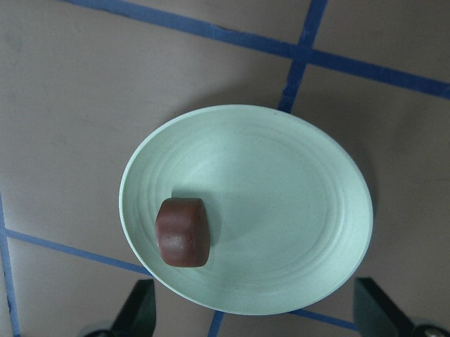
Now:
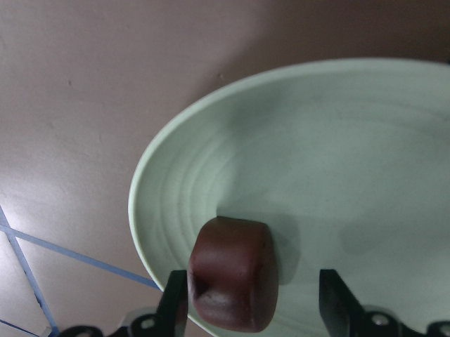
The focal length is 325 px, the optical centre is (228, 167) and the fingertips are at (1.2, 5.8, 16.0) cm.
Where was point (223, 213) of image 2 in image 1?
[175, 194]
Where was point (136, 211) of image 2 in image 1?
[123, 196]
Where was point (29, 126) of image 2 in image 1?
[48, 144]
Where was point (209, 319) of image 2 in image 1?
[169, 260]
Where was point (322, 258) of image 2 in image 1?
[234, 218]
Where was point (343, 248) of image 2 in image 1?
[244, 210]
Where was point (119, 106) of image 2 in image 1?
[116, 129]
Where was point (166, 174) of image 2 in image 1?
[143, 168]
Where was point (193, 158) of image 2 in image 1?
[159, 158]
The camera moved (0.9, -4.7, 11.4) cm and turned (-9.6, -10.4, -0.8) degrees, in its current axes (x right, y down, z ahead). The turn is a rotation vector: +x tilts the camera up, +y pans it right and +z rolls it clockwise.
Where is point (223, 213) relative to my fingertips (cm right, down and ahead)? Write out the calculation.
In image 1: (175, 194)
Lens distortion: small
With the camera's turn undone = (175, 194) rotated by (9.6, 10.4, 0.8) degrees = (235, 139)
Disparity in y = 139 - 213 = -74 px
Pixels from centre = 139 - 167 = -28 px
Depth = (focal length * move down - pixels from centre * move ahead) / disparity = (325 * (-4.7) - (-28) * 11.4) / (-74) = (-1527.5 - (-319.2)) / (-74) = -1208.3 / (-74) = 16.3 cm
Right of the camera = (x - centre x) * depth / focal length = (223 - 228) * 16.3 / 325 = -0.3 cm
Down from the camera = (y - centre y) * depth / focal length = (213 - 167) * 16.3 / 325 = 2.3 cm
Offset = (right, down, depth) - fingertips = (-0.3, 2.3, 16.3) - (1.2, 5.8, 16.0) = (-1.5, -3.5, 0.3) cm
If I closed now, would that point be between the fingertips? no
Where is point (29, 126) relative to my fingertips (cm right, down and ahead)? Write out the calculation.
In image 1: (48, 144)
Lens distortion: small
With the camera's turn undone = (48, 144) rotated by (9.6, 10.4, 0.8) degrees = (116, 90)
Disparity in x = 116 - 29 = 87 px
Pixels from centre = 116 - 228 = -112 px
Depth = (focal length * move right - pixels from centre * move ahead) / disparity = (325 * 0.9 - (-112) * 11.4) / 87 = (292.5 - (-1276.8)) / 87 = 1569.3 / 87 = 18.0 cm
Right of the camera = (x - centre x) * depth / focal length = (29 - 228) * 18.0 / 325 = -11.0 cm
Down from the camera = (y - centre y) * depth / focal length = (126 - 167) * 18.0 / 325 = -2.3 cm
Offset = (right, down, depth) - fingertips = (-11.0, -2.3, 18.0) - (1.2, 5.8, 16.0) = (-12.2, -8.1, 2.0) cm
If I closed now, would that point be between the fingertips? no
